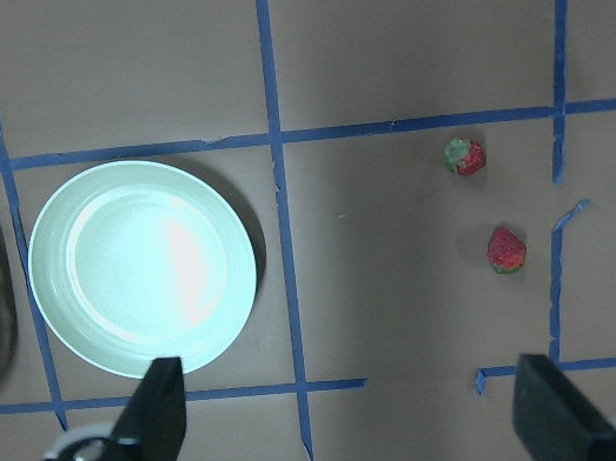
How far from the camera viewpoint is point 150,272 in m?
0.493

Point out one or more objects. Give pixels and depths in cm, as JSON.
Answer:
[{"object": "plate", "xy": [143, 267], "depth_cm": 49.2}]

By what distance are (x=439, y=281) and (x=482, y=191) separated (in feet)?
0.290

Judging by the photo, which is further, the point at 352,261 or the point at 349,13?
the point at 352,261

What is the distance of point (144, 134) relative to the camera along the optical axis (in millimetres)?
472

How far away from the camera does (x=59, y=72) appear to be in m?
0.463

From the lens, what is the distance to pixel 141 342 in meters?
0.505

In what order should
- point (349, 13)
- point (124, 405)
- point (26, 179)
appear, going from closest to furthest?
point (349, 13) < point (26, 179) < point (124, 405)

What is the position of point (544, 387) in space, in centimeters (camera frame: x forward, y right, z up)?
(12.5, 5.4, -3.6)

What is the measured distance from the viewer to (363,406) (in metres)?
0.526

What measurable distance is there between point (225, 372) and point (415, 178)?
25.2 cm

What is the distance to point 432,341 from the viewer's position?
510mm

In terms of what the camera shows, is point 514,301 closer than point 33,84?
No

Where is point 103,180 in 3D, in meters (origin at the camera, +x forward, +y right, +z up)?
(0.468, -0.174, 0.042)

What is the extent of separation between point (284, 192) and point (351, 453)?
0.873ft

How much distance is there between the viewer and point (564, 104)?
460 millimetres

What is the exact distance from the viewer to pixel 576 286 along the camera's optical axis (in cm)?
49.5

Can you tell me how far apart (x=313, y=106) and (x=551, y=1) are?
20.7 cm
